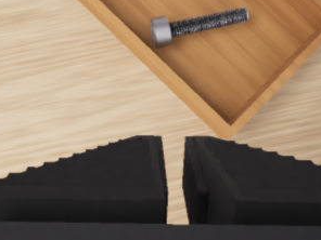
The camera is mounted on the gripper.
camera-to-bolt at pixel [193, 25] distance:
22.1cm
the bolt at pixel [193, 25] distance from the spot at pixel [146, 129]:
7.1cm
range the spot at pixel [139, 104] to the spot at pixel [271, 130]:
8.6cm
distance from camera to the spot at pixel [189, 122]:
23.4cm
